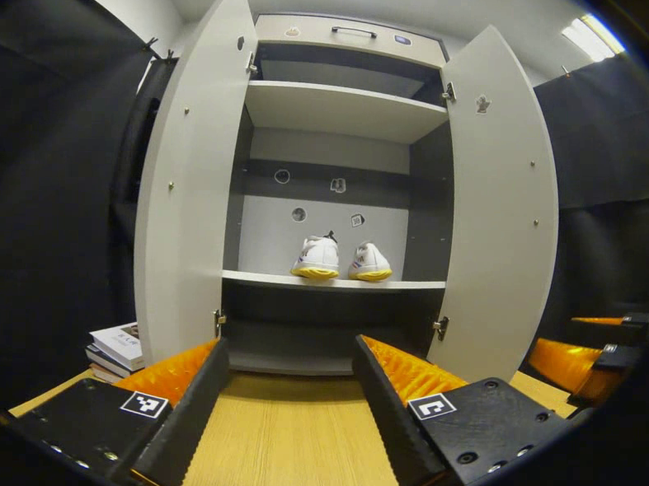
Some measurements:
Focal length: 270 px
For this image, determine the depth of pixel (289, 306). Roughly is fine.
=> roughly 29 in
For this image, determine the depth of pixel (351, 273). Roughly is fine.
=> roughly 21 in
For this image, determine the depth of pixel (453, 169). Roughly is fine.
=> roughly 20 in
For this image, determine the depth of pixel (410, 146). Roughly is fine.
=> roughly 29 in
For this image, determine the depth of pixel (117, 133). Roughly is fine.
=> roughly 27 in
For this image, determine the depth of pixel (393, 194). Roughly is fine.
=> roughly 30 in
